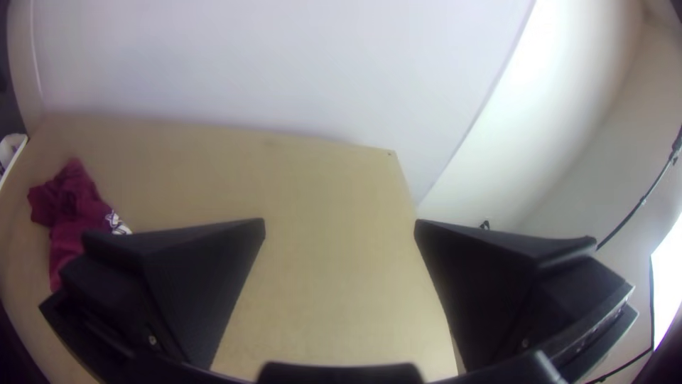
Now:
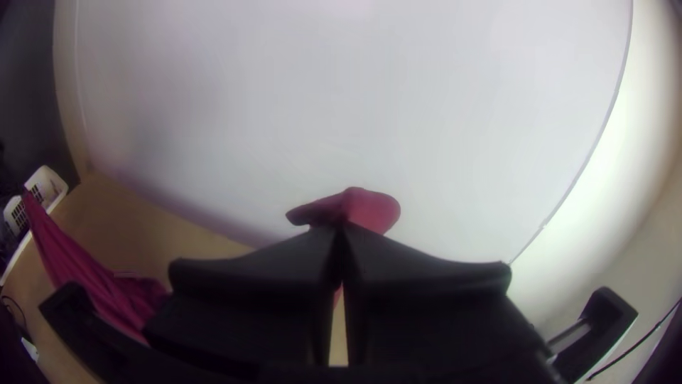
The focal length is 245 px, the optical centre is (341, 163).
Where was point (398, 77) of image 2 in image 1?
out of view
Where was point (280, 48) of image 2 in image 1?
out of view
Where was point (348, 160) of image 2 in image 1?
[284, 20]
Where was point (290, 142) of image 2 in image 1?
[232, 13]
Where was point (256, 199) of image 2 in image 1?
[202, 83]
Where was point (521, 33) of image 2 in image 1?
out of view
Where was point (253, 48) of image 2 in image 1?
out of view
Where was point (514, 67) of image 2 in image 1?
out of view
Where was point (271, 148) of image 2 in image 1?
[214, 23]
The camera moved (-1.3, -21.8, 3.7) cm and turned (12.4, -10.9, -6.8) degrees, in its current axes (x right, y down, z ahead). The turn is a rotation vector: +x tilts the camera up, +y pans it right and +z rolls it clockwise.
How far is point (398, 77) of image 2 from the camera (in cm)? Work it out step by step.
In image 1: out of view, so can't triangulate
Estimated depth ~ 41.4 cm
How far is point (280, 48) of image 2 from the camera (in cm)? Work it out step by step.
In image 1: out of view, so can't triangulate
Estimated depth ~ 41.3 cm
